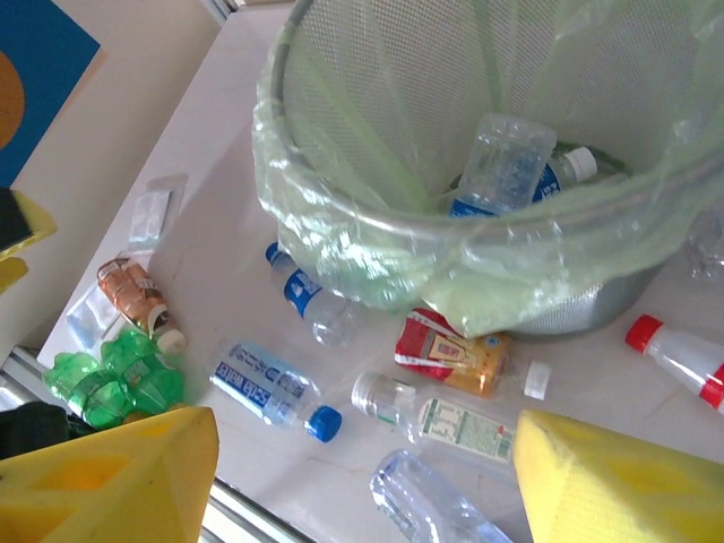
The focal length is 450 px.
A person faces the camera. To push the blue-lettered bottle at pixel (250, 373) toward the red-labelled bottle at pixel (692, 359), which way should they slide it, their left or right? Return JSON. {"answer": "left"}
Would pushing the blue-lettered bottle at pixel (250, 373) away from the red-labelled bottle at pixel (692, 359) send it rightward in this image? Return JSON. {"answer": "no"}
